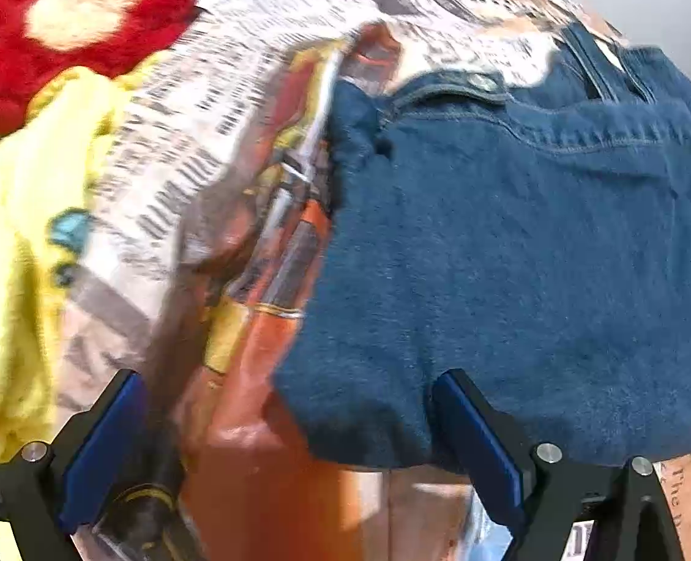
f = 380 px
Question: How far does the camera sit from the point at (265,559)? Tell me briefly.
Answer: I'd estimate 0.129 metres.

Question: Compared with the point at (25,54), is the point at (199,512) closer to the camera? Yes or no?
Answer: Yes.

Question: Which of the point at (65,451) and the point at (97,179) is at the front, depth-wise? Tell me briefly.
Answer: The point at (65,451) is nearer.

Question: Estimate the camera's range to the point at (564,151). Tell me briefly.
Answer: The camera is 0.198 metres from the point at (564,151).

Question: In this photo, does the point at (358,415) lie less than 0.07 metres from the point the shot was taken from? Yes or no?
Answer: No.

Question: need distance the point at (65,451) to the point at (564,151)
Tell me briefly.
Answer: It comes to 0.272 metres.

